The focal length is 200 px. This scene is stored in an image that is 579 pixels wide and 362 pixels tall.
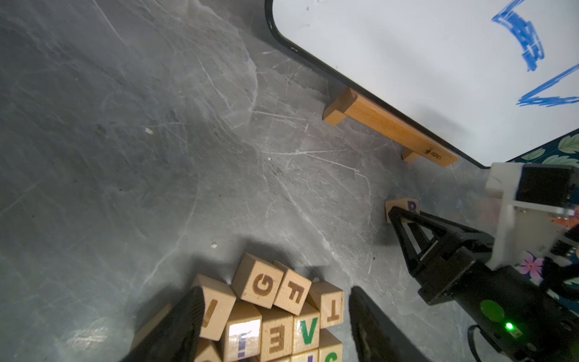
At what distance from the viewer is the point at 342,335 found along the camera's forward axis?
0.774 ft

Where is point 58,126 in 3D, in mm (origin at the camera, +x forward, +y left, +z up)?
(139, 153, 36)

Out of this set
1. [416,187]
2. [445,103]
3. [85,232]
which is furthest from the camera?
[416,187]

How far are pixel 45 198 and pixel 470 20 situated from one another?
1.080ft

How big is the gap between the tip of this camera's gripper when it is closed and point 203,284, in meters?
0.08

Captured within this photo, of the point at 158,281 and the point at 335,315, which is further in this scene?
the point at 335,315

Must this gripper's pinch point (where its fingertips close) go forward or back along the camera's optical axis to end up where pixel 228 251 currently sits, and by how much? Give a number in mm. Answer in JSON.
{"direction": "forward", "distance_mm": 89}

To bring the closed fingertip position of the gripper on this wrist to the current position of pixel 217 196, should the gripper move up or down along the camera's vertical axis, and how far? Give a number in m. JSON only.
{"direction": "up", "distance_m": 0.038}

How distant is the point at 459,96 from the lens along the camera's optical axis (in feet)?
0.69

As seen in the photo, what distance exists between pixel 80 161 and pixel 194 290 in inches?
5.08

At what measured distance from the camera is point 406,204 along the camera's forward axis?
25.3 cm

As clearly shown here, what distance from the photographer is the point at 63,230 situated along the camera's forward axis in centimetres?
13.6

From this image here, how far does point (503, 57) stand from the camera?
181mm

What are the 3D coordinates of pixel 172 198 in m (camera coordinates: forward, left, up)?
(0.167, 0.089, -0.012)

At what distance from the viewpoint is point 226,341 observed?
0.15 m

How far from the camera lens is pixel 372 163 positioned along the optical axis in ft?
0.92

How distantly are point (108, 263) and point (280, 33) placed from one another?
20.6 centimetres

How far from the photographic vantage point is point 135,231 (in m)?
0.15

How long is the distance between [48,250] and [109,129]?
0.09m

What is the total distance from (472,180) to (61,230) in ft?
2.02

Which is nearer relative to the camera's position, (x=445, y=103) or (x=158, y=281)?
(x=158, y=281)

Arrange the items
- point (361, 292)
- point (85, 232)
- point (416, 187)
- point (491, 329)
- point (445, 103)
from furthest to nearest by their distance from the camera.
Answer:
point (416, 187) → point (445, 103) → point (491, 329) → point (85, 232) → point (361, 292)

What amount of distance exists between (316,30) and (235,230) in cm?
17.2

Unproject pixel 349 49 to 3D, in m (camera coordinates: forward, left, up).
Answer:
(0.170, -0.058, 0.105)

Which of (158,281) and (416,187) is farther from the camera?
(416,187)

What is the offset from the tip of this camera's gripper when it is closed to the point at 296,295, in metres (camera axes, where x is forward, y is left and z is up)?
(0.084, -0.014, -0.044)

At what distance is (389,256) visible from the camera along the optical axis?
283 mm
